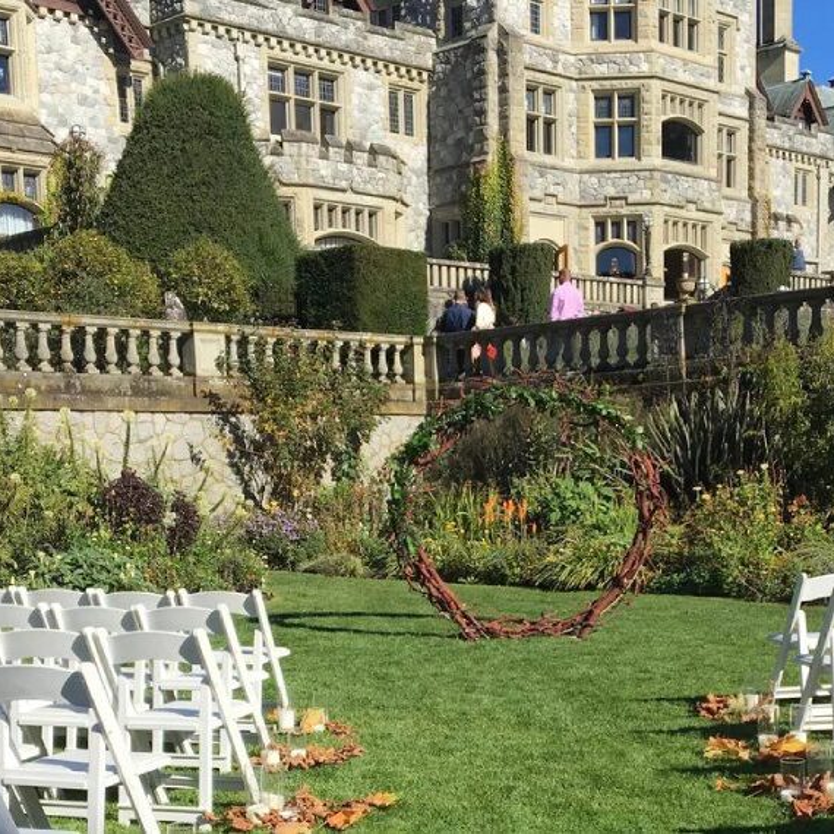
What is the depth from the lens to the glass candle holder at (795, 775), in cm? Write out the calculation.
Edge pixels: (793, 757), (793, 793)
True size across the line of sight ≈ 15.0 cm
Size in the image = 793 - 757 = 36 px
Focal length ≈ 1180 px
Distance from the camera = focal length · true size / size in the image = 1180 · 15.0 / 36 = 491.7 cm
